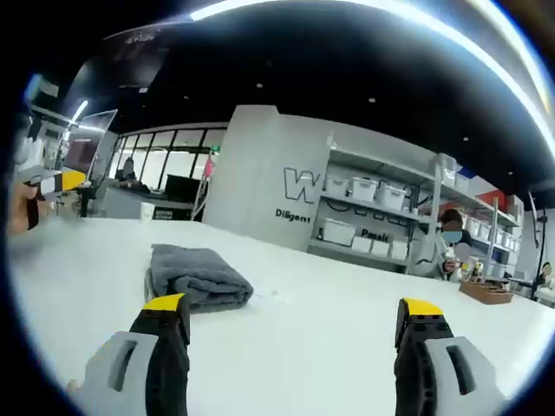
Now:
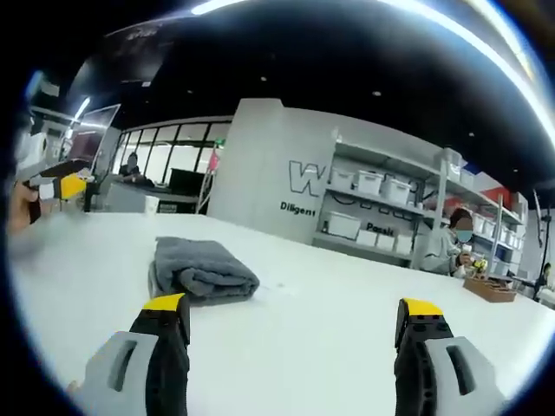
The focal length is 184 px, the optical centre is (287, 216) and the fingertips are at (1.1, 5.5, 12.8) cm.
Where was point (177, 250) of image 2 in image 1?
[172, 258]
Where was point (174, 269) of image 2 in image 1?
[169, 277]
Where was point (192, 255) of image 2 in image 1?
[186, 263]
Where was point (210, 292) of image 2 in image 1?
[204, 299]
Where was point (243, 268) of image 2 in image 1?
[236, 276]
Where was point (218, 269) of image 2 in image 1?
[213, 277]
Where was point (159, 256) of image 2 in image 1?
[154, 263]
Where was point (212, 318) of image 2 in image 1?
[207, 324]
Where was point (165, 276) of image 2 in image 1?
[161, 284]
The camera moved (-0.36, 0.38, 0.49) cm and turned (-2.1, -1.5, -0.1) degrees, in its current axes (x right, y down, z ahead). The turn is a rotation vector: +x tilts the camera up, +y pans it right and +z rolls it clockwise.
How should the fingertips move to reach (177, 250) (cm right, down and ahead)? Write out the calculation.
In image 1: (172, 258)
Lens distortion: too large to triangulate
Estimated depth ≈ 27.9 cm
Right of the camera ≈ -19.4 cm
Down from the camera ≈ 6.1 cm
Offset = (right, down, depth) - fingertips = (-19.4, 6.1, 27.9) - (1.1, 5.5, 12.8) = (-20.5, 0.6, 15.1) cm
Is that point where the fingertips would close? no
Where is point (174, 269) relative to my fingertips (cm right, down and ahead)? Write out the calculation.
In image 1: (169, 277)
Lens distortion: too large to triangulate
Estimated depth ≈ 20.7 cm
Right of the camera ≈ -15.2 cm
Down from the camera ≈ 7.2 cm
Offset = (right, down, depth) - fingertips = (-15.2, 7.2, 20.7) - (1.1, 5.5, 12.8) = (-16.3, 1.7, 7.9) cm
Is that point where the fingertips would close? no
